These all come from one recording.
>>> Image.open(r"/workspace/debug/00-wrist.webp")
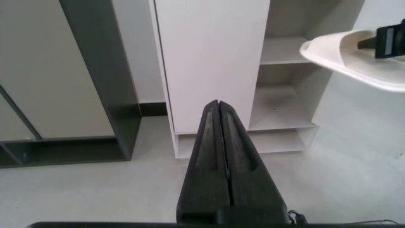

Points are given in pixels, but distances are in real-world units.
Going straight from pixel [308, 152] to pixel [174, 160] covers 53.7 centimeters.
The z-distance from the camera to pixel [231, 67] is 58.4 centimeters.
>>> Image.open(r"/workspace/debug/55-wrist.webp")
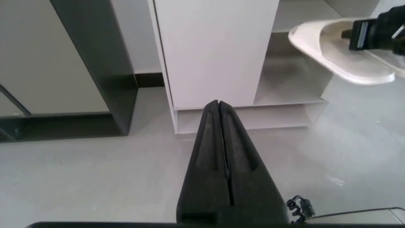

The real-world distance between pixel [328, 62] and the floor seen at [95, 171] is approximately 73.3 centimeters.
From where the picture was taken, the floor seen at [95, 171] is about 70.0 centimeters away.
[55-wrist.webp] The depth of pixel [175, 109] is 67.9 centimeters.
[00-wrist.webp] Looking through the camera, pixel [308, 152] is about 82.7 centimeters away.
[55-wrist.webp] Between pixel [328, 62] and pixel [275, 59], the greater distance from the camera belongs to pixel [275, 59].
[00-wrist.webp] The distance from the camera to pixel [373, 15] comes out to 51.3 centimeters.
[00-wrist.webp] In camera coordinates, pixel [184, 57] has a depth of 56.2 centimeters.
